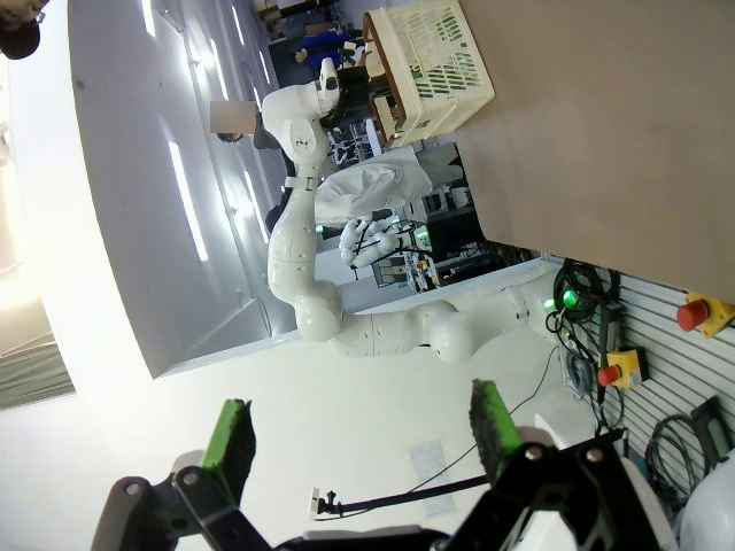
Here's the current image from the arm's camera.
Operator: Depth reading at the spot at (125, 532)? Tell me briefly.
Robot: Approximately 7 centimetres.
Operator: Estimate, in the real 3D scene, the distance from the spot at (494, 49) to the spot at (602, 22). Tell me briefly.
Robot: Close to 34 centimetres.
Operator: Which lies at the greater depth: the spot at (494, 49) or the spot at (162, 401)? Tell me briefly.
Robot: The spot at (162, 401), I'd say.
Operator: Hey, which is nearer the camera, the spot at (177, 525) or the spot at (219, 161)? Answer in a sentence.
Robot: I'd say the spot at (177, 525).
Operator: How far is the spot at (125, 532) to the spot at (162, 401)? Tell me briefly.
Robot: Around 241 centimetres, point to point.
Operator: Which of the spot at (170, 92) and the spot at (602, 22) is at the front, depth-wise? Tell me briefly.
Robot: Closer: the spot at (602, 22)
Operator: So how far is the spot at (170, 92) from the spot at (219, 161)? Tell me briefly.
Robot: roughly 112 centimetres
